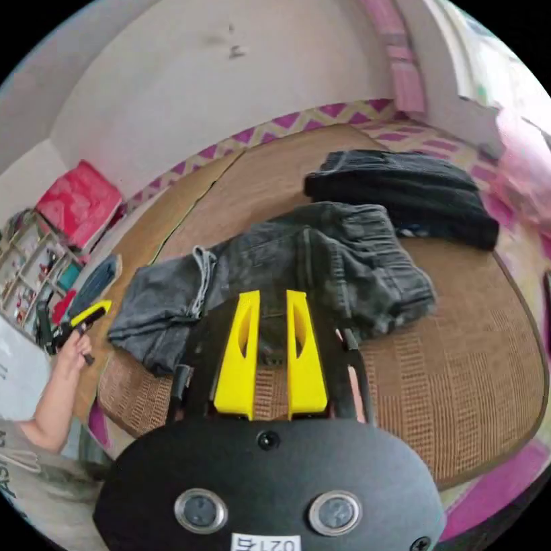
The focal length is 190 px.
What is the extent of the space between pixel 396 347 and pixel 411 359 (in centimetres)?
4.0

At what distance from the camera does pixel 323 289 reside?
1.197 feet

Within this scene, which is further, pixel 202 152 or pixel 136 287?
pixel 202 152

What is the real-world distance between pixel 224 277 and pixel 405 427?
57.9 centimetres

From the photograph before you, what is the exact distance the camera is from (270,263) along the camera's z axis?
1.593ft

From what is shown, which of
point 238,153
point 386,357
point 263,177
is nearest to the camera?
point 386,357

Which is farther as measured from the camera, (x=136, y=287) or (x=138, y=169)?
(x=138, y=169)

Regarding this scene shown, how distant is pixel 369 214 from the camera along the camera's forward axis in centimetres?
41.4

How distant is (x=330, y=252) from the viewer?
381 millimetres

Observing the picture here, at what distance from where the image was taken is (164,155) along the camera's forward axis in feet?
8.383

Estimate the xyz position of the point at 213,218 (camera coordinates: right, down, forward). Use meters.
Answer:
(-0.328, -0.306, 0.964)

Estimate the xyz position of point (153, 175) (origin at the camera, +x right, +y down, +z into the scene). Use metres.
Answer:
(-2.201, -1.892, 2.827)

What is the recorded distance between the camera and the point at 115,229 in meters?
2.963

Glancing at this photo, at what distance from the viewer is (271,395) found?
33.7 centimetres

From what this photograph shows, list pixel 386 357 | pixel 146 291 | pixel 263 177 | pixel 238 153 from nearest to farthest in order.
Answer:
pixel 386 357
pixel 146 291
pixel 263 177
pixel 238 153

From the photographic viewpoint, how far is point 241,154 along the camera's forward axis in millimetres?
2073

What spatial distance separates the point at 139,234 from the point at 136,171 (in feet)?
7.918

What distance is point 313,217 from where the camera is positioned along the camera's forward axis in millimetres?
486

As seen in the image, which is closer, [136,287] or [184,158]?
[136,287]

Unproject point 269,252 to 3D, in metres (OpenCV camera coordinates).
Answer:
(-0.015, -0.060, 0.502)

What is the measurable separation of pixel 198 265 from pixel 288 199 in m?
0.470

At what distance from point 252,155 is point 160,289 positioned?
1718mm

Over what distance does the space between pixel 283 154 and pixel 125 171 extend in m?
3.408
